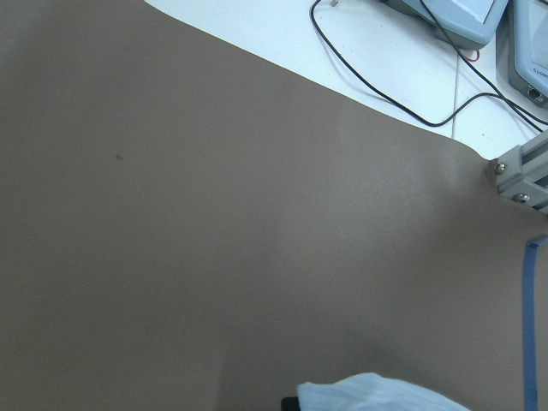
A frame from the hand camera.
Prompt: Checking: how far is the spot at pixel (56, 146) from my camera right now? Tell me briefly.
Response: The depth is 21.4 cm.

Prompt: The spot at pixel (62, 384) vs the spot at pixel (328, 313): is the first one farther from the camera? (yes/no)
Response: no

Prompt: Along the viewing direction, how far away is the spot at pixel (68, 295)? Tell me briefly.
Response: Roughly 18.6 cm.

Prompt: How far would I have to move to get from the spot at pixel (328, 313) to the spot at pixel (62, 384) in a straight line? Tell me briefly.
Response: My estimate is 13.2 cm.

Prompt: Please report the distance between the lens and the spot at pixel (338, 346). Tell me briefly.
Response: Its depth is about 21.4 cm.

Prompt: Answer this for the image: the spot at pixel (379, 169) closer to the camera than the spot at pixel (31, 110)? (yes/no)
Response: no

